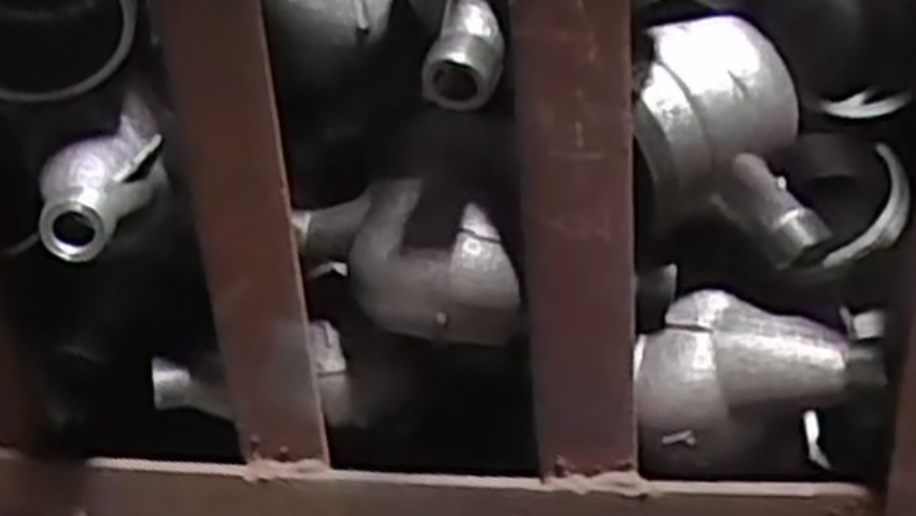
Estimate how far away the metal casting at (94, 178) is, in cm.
45.4
